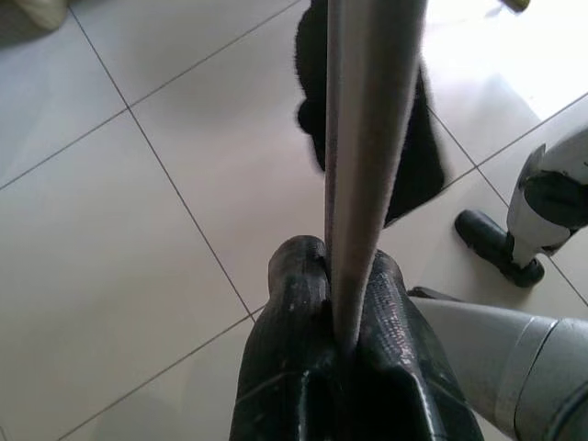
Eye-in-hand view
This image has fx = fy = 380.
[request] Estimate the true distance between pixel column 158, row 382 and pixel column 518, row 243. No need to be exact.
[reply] 749 mm.
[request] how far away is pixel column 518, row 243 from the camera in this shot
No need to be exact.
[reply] 645 mm.
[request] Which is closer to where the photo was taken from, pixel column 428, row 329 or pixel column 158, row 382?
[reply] Pixel column 428, row 329.
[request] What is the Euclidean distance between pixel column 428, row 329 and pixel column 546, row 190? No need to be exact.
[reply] 491 mm.
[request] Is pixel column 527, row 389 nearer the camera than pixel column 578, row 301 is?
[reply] Yes.
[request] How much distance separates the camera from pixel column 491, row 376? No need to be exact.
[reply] 266 mm.
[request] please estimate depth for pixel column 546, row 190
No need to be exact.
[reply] 457 mm.
